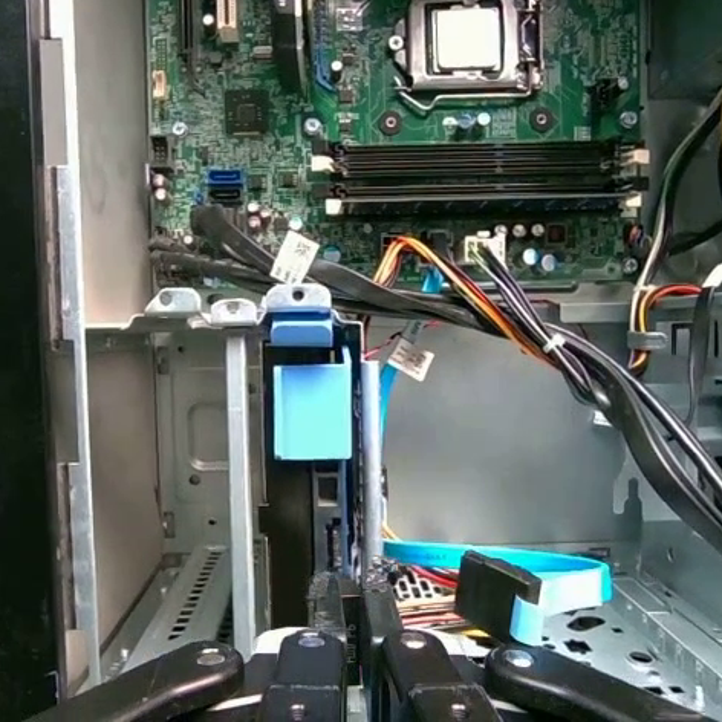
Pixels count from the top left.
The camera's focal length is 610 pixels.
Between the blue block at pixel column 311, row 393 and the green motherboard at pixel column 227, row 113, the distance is 8 inches.
